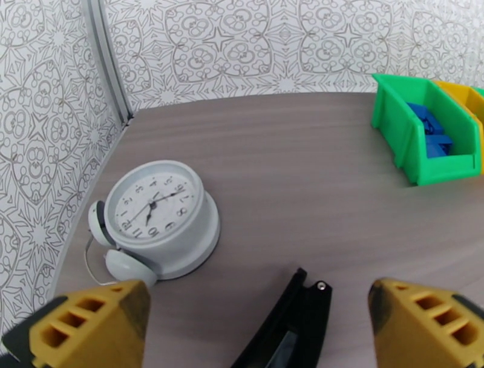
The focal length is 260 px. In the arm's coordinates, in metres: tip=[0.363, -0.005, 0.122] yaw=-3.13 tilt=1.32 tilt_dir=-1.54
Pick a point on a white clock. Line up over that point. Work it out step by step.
White clock: at (162, 219)
Going straight down, the gripper lands at: (264, 336)
Error right in the image ≈ -0.085 m
Error up in the image ≈ 0.095 m
Image right, in the arm's axes = (cos(yaw), sin(yaw)) = (cos(-3.13), sin(-3.13)) = (-1.000, -0.012)
Image up, in the arm's axes = (-sin(yaw), cos(yaw)) = (0.012, -1.000)
Move = error right × image right + error up × image up = -0.085 × (-1.000, -0.012) + 0.095 × (0.012, -1.000) = (0.086, -0.094) m
Target = tip + move = (0.363, -0.005) + (0.086, -0.094) = (0.449, -0.099) m
Length of the move = √(0.086² + (-0.094)²) = 0.127 m
Already lined up (within 0.02 m)? 0.127 ≥ 0.02, so no
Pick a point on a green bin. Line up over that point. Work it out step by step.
Green bin: at (397, 121)
Going straight down, the gripper lands at: (264, 336)
Error right in the image ≈ 0.185 m
Error up in the image ≈ 0.222 m
Image right, in the arm's axes = (cos(yaw), sin(yaw)) = (cos(-3.13), sin(-3.13)) = (-1.000, -0.012)
Image up, in the arm's axes = (-sin(yaw), cos(yaw)) = (0.012, -1.000)
Move = error right × image right + error up × image up = 0.185 × (-1.000, -0.012) + 0.222 × (0.012, -1.000) = (-0.182, -0.224) m
Target = tip + move = (0.363, -0.005) + (-0.182, -0.224) = (0.181, -0.229) m
Length of the move = √((-0.182)² + (-0.224)²) = 0.289 m
Already lined up (within 0.02 m)? 0.289 ≥ 0.02, so no
